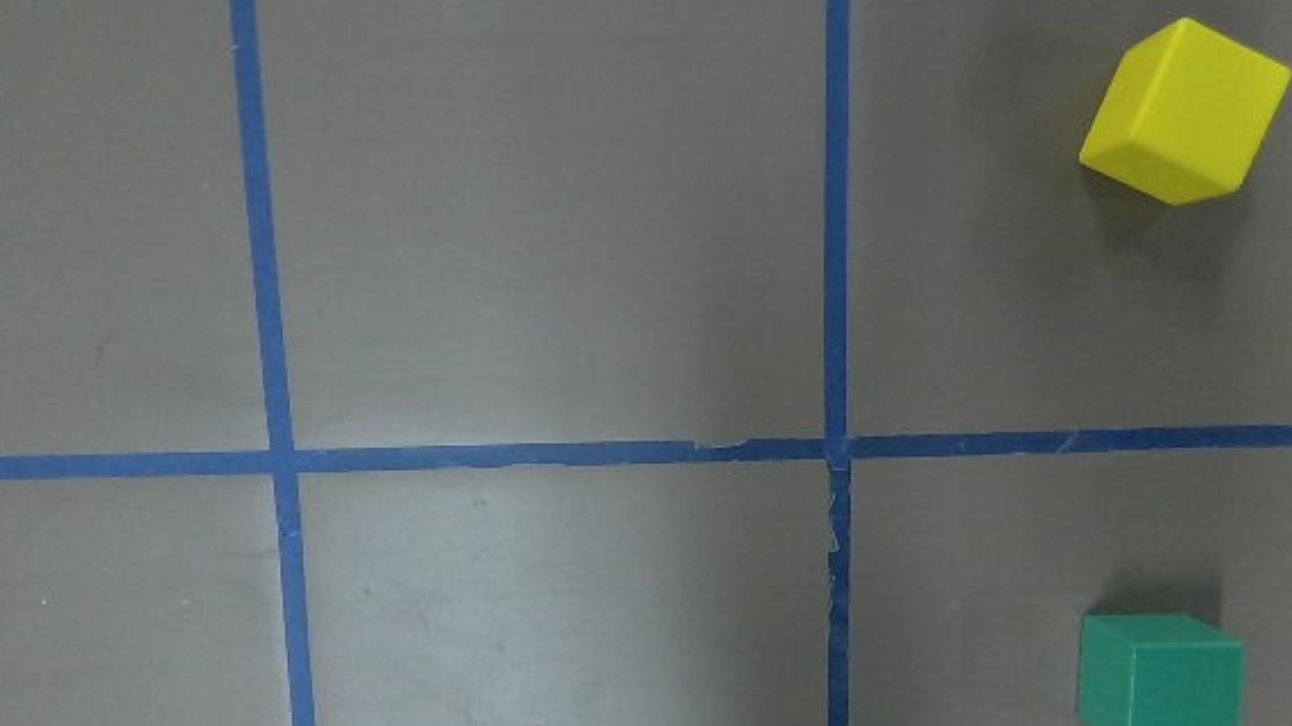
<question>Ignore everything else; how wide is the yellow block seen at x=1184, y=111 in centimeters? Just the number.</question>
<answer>6.5</answer>
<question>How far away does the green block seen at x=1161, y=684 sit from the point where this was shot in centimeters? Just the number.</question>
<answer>43.8</answer>
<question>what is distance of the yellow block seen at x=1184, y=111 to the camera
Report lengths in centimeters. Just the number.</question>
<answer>40.0</answer>
